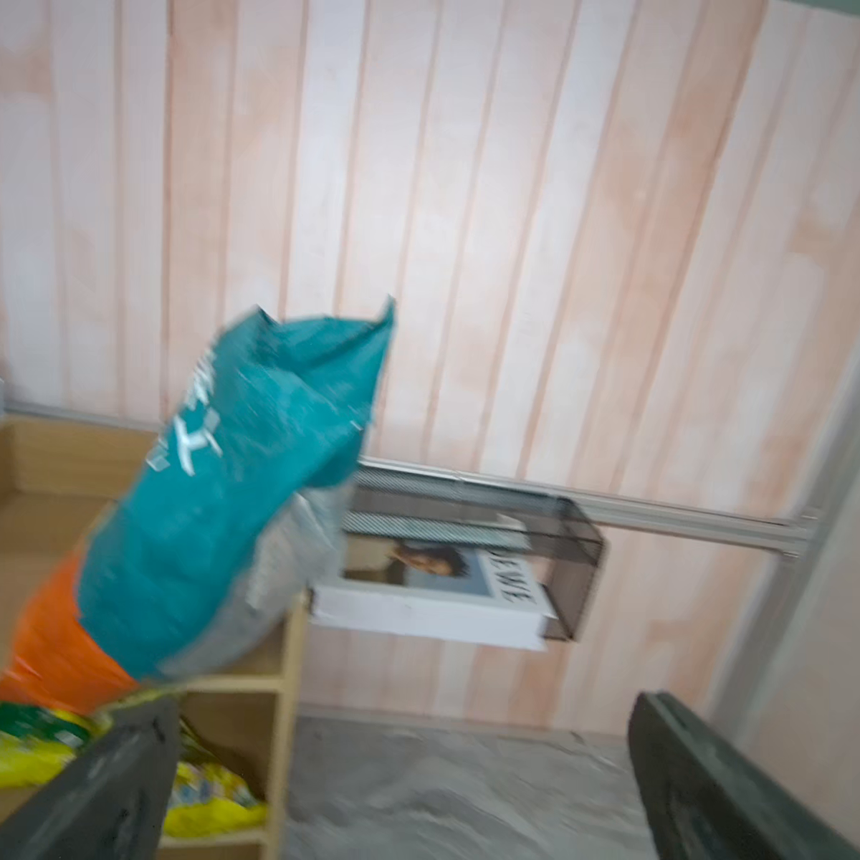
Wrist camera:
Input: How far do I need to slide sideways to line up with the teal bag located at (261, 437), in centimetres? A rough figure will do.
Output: Roughly 6 cm to the left.
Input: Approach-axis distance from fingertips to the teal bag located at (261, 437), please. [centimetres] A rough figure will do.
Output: About 12 cm along the axis.
